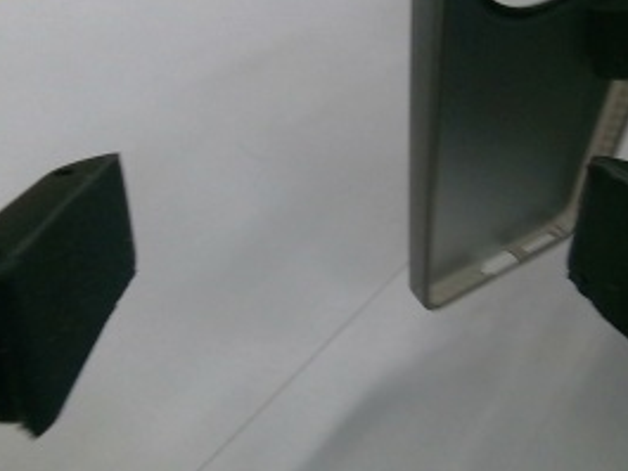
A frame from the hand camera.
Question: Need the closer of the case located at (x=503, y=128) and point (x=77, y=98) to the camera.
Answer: The case located at (x=503, y=128)

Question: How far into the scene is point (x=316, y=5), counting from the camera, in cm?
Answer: 36.5cm

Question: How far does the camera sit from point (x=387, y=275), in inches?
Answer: 10.0in

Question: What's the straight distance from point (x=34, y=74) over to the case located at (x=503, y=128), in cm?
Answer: 26.0cm

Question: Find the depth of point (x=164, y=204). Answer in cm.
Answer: 25.5cm

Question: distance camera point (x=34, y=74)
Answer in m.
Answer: 0.287m

